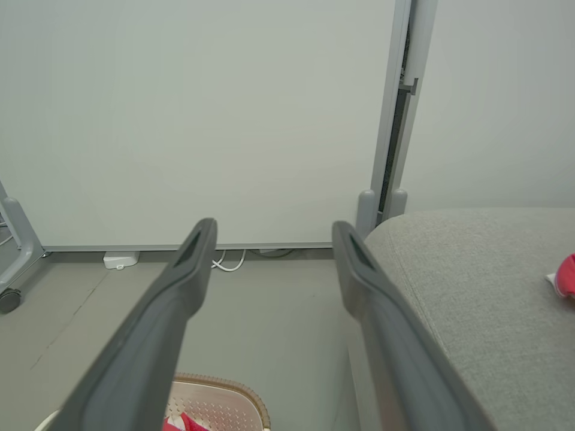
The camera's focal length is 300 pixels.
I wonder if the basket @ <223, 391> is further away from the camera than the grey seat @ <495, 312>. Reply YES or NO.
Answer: YES.
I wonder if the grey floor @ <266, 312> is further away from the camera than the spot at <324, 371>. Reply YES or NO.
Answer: YES.
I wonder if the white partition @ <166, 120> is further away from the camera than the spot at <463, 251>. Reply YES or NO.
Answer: YES.
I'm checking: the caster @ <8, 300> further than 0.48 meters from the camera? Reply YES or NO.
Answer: YES.
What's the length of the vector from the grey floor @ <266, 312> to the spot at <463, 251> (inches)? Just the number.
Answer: 19.6
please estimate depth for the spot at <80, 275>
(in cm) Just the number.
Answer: 83.5
